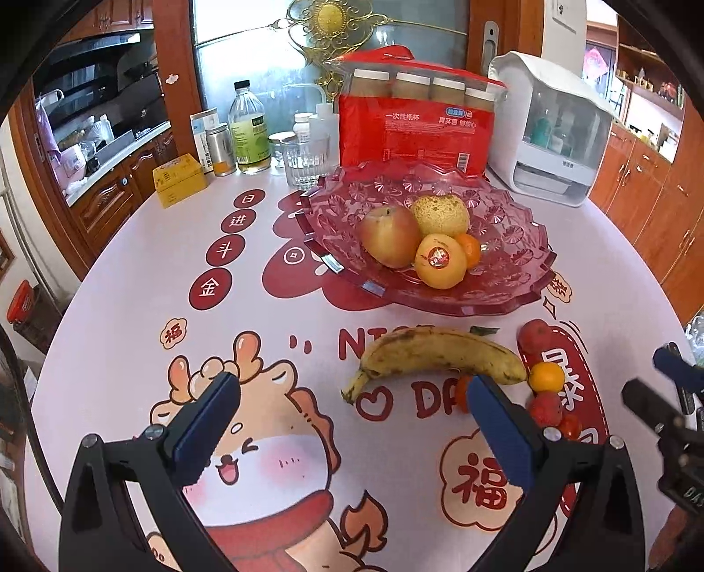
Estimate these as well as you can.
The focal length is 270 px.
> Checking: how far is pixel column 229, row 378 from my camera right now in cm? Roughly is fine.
10
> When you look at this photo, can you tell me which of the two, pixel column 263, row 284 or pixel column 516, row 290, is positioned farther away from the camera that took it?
pixel column 263, row 284
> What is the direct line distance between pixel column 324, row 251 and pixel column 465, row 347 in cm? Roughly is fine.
14
